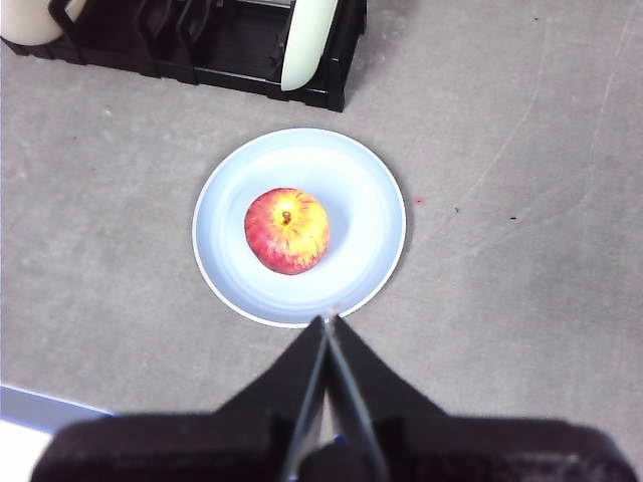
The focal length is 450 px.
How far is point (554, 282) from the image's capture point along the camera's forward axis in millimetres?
410

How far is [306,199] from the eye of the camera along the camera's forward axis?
0.383m

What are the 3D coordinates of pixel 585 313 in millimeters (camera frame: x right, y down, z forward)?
(224, 65, 399)

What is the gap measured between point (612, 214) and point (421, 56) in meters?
0.252

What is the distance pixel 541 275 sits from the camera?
41.3 centimetres

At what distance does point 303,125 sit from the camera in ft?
1.581

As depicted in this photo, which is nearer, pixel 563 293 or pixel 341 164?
pixel 563 293

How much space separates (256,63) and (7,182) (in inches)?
11.48

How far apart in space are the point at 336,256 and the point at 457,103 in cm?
20.9

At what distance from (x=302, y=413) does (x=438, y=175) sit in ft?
1.311

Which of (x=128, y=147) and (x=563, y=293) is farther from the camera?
(x=128, y=147)

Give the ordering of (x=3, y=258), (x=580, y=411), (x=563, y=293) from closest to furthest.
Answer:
(x=580, y=411), (x=563, y=293), (x=3, y=258)

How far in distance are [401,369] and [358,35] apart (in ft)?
1.178

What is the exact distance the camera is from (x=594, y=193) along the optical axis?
435mm

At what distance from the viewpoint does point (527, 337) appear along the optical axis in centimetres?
39.5

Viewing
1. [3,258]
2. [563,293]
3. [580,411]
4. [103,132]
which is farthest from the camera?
[103,132]

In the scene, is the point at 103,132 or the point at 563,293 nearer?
the point at 563,293

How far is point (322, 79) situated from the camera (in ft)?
1.490

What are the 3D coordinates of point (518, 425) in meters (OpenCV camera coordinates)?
(0.024, 0.023, 0.057)

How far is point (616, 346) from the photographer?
1.275 ft

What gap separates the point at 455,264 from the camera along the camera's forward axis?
0.421m

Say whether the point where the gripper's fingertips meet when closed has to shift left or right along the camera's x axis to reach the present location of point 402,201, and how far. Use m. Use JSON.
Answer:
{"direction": "right", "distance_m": 0.068}

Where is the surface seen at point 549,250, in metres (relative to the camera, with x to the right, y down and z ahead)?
(0.202, 0.010, 0.420)

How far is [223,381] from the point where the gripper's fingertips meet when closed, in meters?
0.298

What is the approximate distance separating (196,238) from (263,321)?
0.102 m

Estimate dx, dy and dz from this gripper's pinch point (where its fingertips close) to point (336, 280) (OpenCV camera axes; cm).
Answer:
(0.6, 1.3, 28.9)

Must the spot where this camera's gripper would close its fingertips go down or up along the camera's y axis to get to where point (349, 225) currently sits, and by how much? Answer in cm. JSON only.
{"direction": "up", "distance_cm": 4.0}
